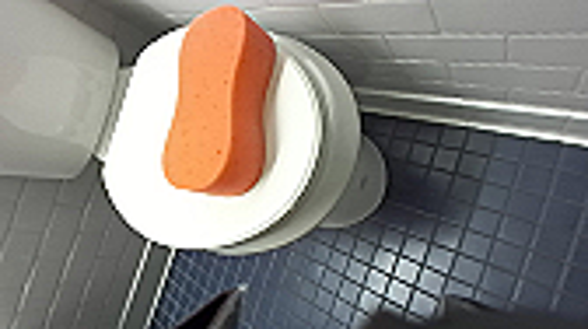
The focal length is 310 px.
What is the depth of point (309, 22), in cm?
50.5
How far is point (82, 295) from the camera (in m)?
0.934
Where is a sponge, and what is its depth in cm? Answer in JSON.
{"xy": [222, 99], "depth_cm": 35.0}
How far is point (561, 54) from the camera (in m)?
0.383
